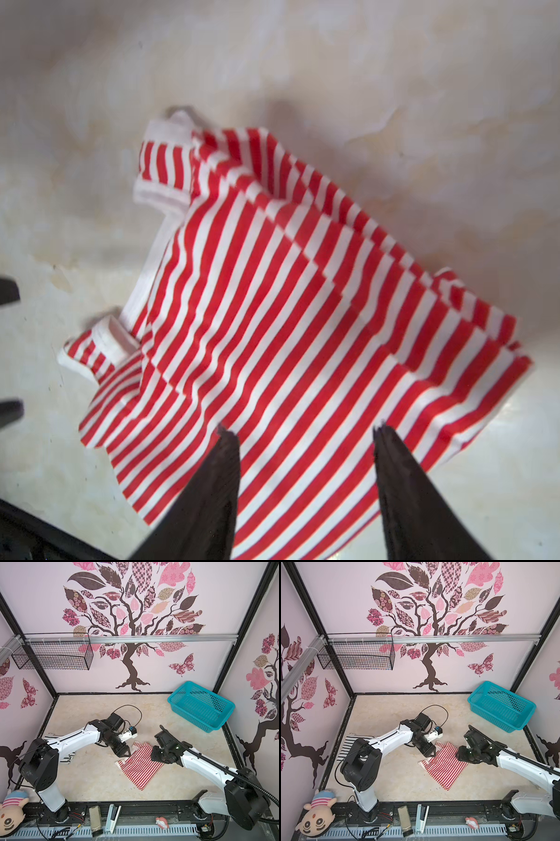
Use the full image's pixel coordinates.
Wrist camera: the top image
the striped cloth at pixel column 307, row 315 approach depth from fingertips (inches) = 2
